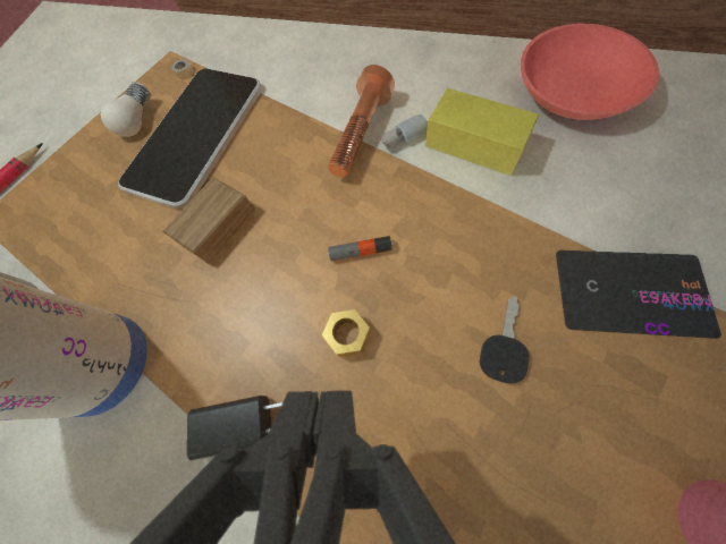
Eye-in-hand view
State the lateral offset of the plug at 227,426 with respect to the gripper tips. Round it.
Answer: left: 6 centimeters
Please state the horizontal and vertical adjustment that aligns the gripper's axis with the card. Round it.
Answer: right: 19 centimeters and up: 1 centimeter
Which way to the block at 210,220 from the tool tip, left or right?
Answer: left
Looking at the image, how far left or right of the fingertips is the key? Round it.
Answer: right: 10 centimeters
